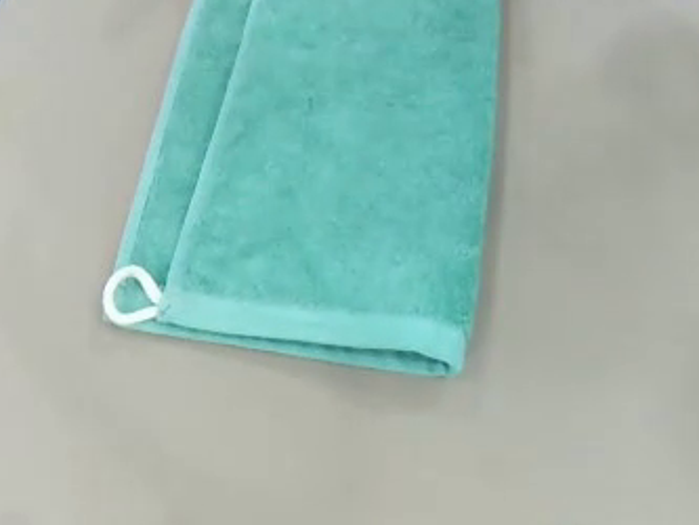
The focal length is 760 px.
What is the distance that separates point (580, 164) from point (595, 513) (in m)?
0.201

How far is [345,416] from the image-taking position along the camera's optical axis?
1.201 feet

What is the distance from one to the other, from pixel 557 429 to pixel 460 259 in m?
0.103

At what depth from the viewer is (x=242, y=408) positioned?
36.4 centimetres

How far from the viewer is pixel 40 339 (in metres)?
0.370

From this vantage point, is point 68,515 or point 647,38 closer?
point 68,515

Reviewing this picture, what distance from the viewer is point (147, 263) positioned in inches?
15.31

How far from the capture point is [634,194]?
0.431 m

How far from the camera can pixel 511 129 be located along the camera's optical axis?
0.442 m

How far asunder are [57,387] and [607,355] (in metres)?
0.287

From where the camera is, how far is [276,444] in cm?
35.8

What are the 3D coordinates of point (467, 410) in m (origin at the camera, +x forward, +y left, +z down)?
(0.372, -0.059, 0.073)

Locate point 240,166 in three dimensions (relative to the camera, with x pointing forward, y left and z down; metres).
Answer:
(0.415, 0.060, -0.053)

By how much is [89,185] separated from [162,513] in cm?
18.4

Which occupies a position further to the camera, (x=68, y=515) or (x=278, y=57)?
(x=278, y=57)

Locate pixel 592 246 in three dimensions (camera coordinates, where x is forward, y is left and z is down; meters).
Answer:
(0.415, -0.137, -0.011)

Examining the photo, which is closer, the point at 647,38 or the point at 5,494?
the point at 5,494

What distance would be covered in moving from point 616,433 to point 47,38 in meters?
0.411

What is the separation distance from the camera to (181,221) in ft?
1.310

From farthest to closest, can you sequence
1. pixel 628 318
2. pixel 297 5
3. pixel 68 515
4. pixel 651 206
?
pixel 297 5
pixel 651 206
pixel 628 318
pixel 68 515

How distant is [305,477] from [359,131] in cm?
19.5

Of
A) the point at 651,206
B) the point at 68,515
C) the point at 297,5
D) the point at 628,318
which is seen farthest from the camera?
the point at 297,5

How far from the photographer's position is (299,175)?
41.5cm
